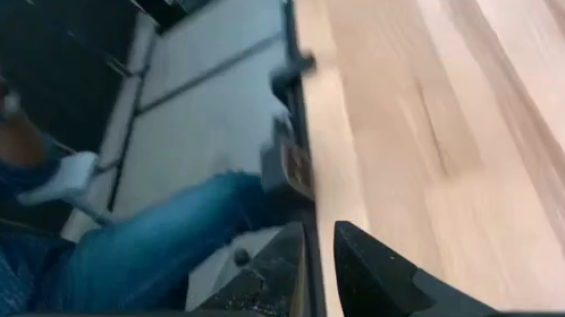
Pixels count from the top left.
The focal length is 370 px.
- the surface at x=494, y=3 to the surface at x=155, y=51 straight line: 2737mm
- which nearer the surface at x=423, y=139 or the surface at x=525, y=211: The surface at x=525, y=211
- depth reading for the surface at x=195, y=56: 2307mm
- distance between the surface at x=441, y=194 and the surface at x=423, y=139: 52mm
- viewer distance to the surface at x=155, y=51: 2735mm
